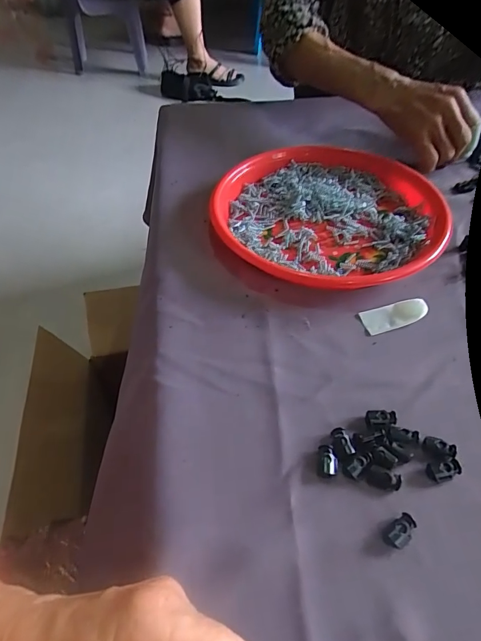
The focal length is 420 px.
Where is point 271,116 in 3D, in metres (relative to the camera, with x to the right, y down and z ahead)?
(0.045, -0.297, 0.612)

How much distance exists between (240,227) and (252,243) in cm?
3.1

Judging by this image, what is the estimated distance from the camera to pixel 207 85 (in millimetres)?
1761

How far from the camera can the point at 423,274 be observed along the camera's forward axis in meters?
0.396

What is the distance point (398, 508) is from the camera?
26.3cm

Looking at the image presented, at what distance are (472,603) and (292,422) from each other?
0.142 m

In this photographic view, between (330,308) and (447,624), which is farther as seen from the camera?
(330,308)

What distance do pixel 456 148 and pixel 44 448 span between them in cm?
64.3

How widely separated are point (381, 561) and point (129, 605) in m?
0.155

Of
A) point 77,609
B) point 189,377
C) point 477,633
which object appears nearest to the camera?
point 77,609

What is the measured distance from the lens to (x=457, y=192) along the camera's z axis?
483 mm

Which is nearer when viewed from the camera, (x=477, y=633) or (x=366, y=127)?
(x=477, y=633)

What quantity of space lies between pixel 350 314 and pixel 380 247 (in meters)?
0.090

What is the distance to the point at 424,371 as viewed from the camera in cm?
32.9

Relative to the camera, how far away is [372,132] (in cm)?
56.6

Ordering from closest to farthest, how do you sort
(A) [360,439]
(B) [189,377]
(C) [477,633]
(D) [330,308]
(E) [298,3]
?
1. (C) [477,633]
2. (A) [360,439]
3. (B) [189,377]
4. (D) [330,308]
5. (E) [298,3]

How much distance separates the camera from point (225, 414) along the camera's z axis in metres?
0.307

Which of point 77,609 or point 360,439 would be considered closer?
point 77,609

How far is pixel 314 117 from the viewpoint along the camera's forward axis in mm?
602

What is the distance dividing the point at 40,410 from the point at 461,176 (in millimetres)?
638

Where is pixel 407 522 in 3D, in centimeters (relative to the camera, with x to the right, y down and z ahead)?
(10.2, 12.3, 25.5)

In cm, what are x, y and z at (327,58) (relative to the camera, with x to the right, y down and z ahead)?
(10.9, -32.7, 52.4)

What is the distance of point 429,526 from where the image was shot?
25.7cm
